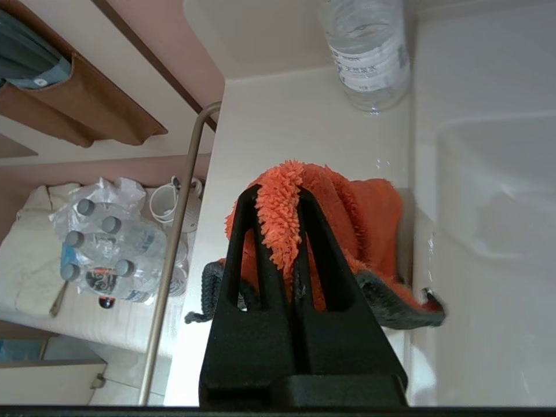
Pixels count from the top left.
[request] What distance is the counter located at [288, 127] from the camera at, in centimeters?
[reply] I'd say 43.2 cm.
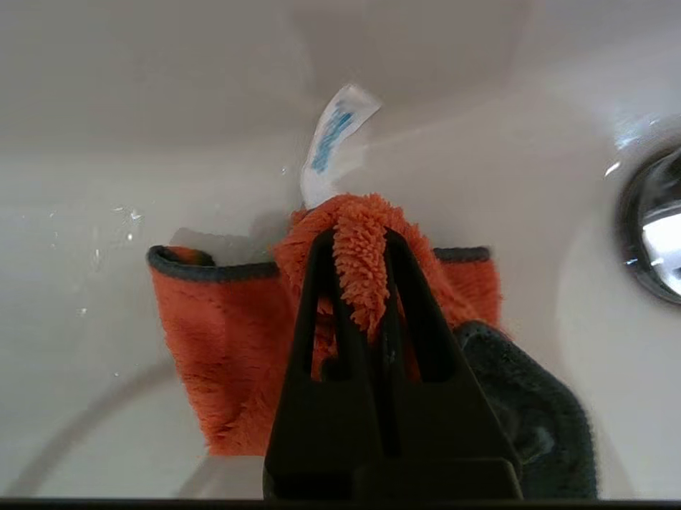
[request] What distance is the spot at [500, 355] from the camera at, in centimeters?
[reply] I'd say 13.9 cm.
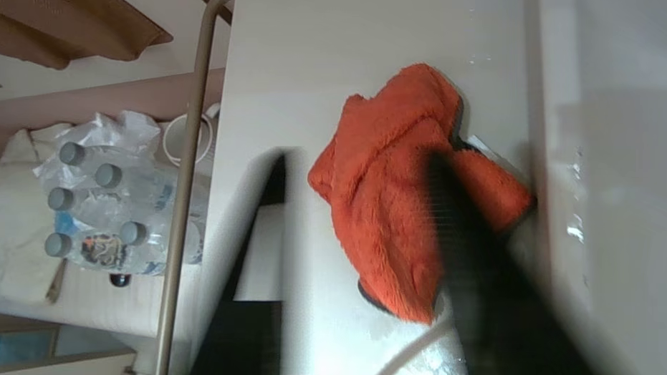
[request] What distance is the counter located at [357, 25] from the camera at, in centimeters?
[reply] I'd say 33.6 cm.
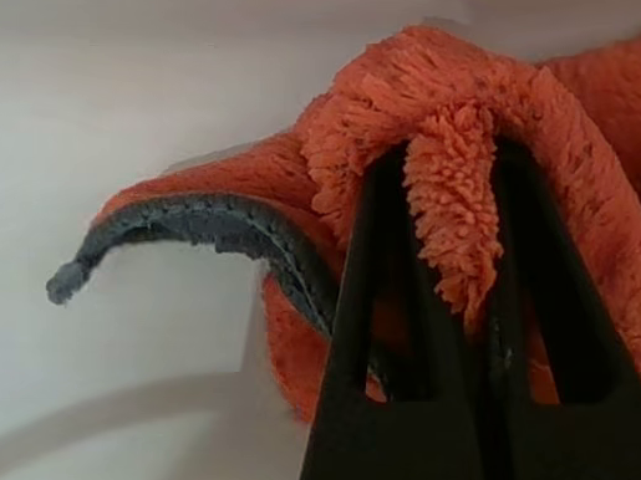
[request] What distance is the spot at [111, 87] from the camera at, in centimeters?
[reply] I'd say 15.1 cm.
